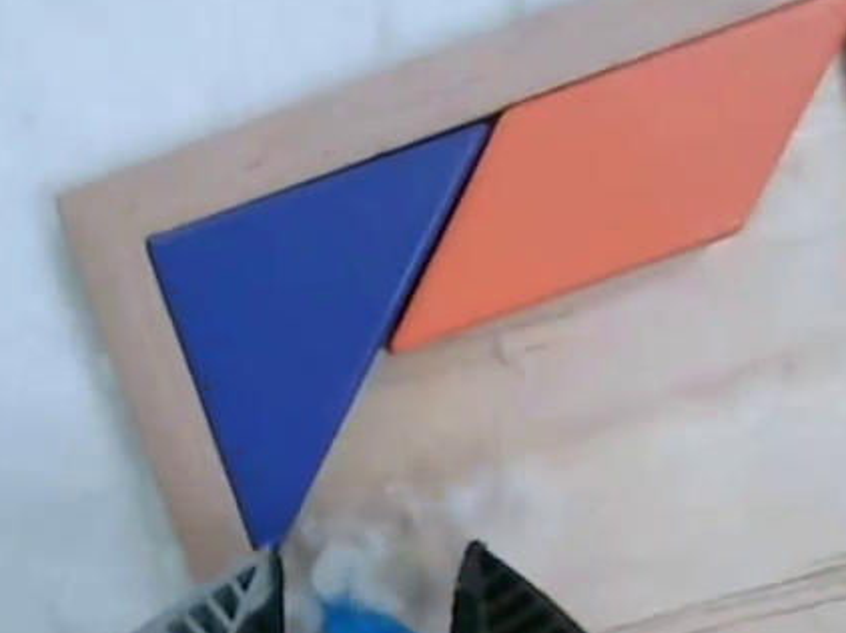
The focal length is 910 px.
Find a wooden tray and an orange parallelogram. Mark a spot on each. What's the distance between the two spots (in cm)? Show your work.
Wooden tray: at (714, 443), depth ≈ 12.4 cm
Orange parallelogram: at (638, 163), depth ≈ 11.3 cm
Offset in the image plane ≈ 3.8 cm
Depth offset = 12.4 − 11.3 = 1.1 cm
Distance = √(offset in the image plane² + depth offset²) = √(3.8² + 1.1²) = 4.0 cm
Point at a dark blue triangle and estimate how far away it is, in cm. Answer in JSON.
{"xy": [285, 287], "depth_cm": 11.6}
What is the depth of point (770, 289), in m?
0.12
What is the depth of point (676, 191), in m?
0.11
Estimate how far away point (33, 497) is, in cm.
12.9
